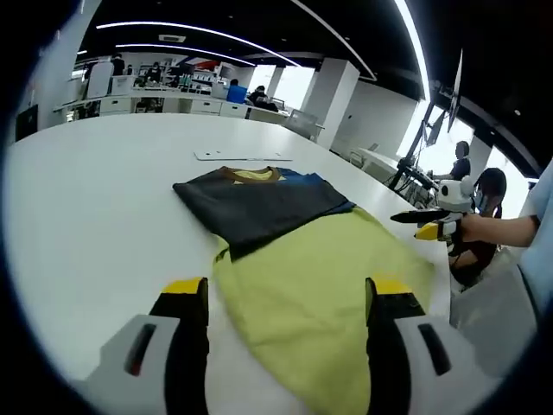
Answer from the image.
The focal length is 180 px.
From where this photo was taken, how far away is the spot at pixel (385, 216)? No need to be exact. Write numbers in words.
Forty-three centimetres.
From where this photo was taken, how far away is the spot at pixel (352, 56)? No need to be exact. Write numbers in words.
Two hundred ninety-eight centimetres.
From where this photo was taken, how far away is the spot at pixel (345, 231)? No need to be exact. Write numbers in words.
Thirty centimetres.
From where this photo was taken, how far away is the spot at pixel (428, 257)? No need to be exact. Write numbers in words.
Thirty-two centimetres.
From where this photo was taken, how far away is the spot at pixel (175, 74)? No need to be exact. Write numbers in words.
Three hundred sixty centimetres.
From where this photo was taken, how far away is the spot at pixel (291, 121)? No need to be exact. Write numbers in words.
Two hundred seventy-eight centimetres.
